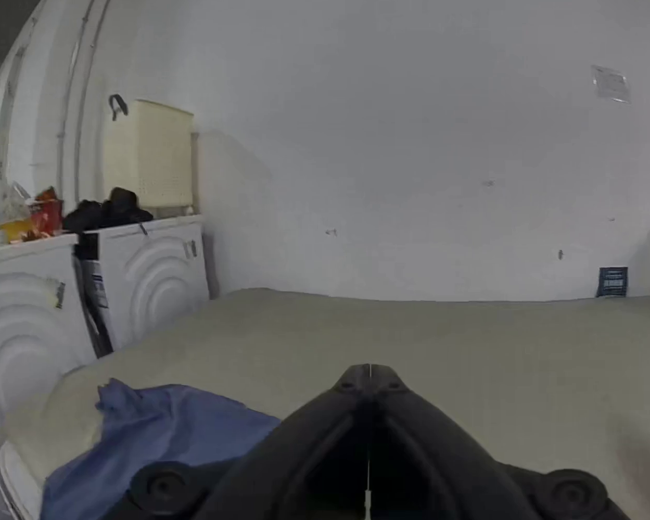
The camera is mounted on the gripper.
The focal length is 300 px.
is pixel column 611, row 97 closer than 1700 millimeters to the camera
Yep

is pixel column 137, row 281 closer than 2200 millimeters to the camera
Yep

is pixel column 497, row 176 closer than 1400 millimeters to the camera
Yep

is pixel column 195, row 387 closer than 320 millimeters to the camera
Nope

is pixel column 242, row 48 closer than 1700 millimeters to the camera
Yep

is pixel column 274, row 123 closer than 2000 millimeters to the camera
Yep

